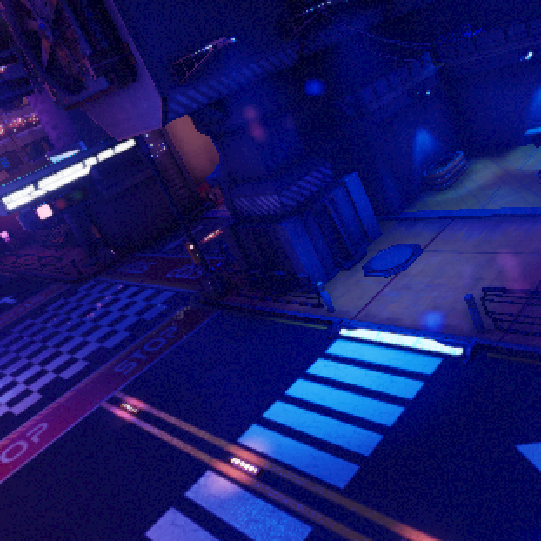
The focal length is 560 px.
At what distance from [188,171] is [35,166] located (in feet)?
74.4

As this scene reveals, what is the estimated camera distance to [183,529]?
43.0ft

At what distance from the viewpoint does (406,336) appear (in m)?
14.9

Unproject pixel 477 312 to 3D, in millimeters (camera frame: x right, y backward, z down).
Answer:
(5057, -13167, 988)

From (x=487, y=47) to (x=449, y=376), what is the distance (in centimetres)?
1533

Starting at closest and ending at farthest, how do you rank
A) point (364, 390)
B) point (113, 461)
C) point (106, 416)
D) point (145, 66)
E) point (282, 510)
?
1. point (282, 510)
2. point (364, 390)
3. point (145, 66)
4. point (113, 461)
5. point (106, 416)

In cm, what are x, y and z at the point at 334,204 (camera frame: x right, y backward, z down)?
(239, -1993, -246)

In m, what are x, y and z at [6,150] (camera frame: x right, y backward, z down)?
(-23.41, -54.16, -11.36)

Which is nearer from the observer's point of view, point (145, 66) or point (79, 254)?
point (145, 66)

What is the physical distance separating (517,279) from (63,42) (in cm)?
1433

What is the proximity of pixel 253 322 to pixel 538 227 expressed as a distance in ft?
33.3

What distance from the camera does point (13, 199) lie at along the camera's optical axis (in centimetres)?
1900

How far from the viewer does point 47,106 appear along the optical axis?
116 feet

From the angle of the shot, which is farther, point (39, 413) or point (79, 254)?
point (79, 254)

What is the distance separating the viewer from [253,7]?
56.2ft

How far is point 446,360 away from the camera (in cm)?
1350

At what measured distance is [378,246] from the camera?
20.6 m

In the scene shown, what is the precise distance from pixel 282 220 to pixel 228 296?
16.1 feet

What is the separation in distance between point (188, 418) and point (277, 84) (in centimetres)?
1083

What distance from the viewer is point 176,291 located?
26595 millimetres

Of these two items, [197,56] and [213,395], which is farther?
[213,395]

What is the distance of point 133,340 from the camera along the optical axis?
77.9 ft

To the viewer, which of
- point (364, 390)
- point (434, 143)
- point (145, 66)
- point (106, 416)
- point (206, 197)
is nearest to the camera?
point (364, 390)
